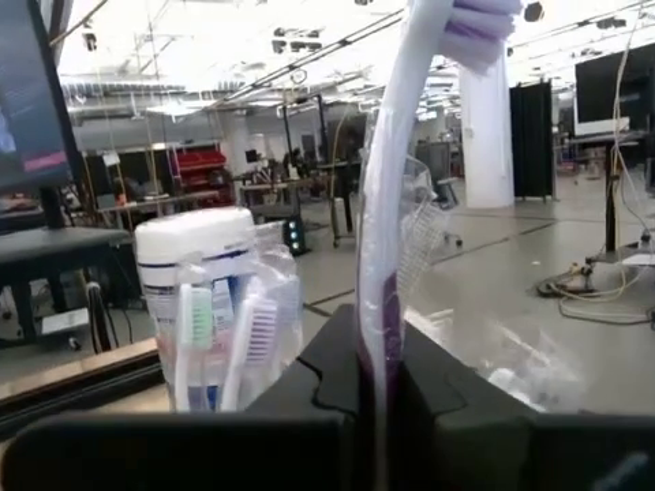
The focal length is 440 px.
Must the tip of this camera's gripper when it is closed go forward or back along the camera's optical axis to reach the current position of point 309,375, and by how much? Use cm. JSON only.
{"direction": "back", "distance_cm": 4.1}

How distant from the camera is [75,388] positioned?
21.46 inches

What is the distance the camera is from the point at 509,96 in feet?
19.18

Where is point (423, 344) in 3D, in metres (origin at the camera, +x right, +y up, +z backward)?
(0.018, -0.018, -0.082)

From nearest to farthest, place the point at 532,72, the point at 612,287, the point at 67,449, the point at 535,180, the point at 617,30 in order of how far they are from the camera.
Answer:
the point at 67,449 → the point at 612,287 → the point at 617,30 → the point at 532,72 → the point at 535,180

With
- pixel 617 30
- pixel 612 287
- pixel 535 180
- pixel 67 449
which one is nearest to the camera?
pixel 67 449

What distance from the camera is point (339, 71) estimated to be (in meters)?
5.64

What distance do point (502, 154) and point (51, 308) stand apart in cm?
533.2

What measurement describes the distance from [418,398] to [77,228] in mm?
1254

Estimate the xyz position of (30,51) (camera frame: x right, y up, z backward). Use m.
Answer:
(-0.501, 0.328, -0.735)

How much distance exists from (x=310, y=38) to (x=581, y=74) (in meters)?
3.27

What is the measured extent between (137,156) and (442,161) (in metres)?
3.67

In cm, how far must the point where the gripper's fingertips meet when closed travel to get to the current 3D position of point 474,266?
402.7

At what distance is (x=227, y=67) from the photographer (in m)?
5.33

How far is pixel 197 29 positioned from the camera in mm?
5121

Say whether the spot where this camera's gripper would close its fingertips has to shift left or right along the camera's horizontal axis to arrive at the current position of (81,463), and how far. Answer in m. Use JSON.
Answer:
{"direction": "left", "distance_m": 0.029}

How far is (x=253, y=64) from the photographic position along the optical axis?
540.3 centimetres

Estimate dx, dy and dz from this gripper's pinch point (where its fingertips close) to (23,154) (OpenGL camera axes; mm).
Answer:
(-584, 191, -715)

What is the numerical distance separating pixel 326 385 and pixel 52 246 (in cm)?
100.7

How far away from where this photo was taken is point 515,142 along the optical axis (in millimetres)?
5979

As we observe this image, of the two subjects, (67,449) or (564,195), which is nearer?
(67,449)

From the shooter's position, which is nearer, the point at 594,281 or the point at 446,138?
the point at 594,281

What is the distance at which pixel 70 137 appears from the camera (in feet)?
2.50

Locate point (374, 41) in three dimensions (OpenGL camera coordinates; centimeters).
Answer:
(59.4, 257.4, -557.3)

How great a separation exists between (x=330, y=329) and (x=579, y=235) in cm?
508.3

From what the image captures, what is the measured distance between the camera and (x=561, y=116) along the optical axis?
5.60 meters

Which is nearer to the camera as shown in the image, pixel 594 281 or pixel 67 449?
pixel 67 449
